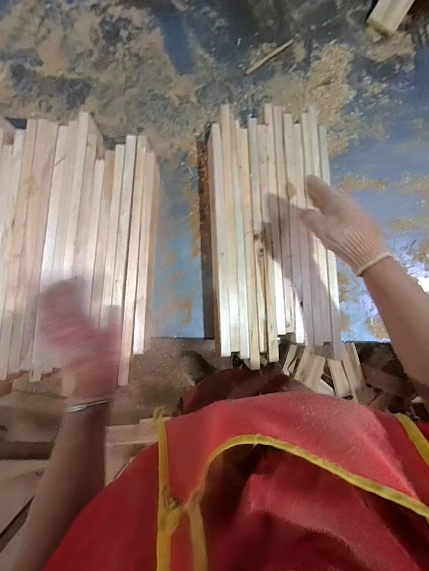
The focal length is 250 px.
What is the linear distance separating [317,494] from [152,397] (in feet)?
4.079

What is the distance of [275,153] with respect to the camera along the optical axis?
0.548 m

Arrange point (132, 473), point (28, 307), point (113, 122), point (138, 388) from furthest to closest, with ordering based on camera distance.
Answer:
point (138, 388) > point (113, 122) > point (28, 307) > point (132, 473)

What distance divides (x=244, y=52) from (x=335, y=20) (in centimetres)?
29.3

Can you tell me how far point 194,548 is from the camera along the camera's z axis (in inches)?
6.02

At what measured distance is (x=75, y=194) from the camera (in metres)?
0.497

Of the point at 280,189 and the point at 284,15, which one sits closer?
the point at 280,189

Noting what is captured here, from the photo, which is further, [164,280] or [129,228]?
[164,280]

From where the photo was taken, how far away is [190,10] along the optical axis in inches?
26.00

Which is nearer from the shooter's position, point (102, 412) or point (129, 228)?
point (102, 412)

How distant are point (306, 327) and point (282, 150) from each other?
38.0 cm

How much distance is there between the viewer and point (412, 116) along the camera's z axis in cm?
71.0

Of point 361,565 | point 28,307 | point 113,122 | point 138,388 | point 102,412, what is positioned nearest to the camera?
point 361,565

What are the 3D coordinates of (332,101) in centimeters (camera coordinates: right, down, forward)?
(31.3, -49.0, 67.6)

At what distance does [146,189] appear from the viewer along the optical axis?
509 millimetres

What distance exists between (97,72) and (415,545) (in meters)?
0.901

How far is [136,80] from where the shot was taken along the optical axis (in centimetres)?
62.0

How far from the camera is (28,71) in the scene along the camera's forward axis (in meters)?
0.596

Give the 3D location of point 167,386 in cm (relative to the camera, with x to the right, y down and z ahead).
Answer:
(-23.3, 50.8, 127.2)

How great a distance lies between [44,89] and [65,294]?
0.558 metres

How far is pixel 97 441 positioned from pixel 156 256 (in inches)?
14.00

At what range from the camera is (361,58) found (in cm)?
70.8

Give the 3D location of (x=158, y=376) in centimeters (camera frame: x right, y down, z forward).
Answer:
(-28.4, 45.5, 127.6)
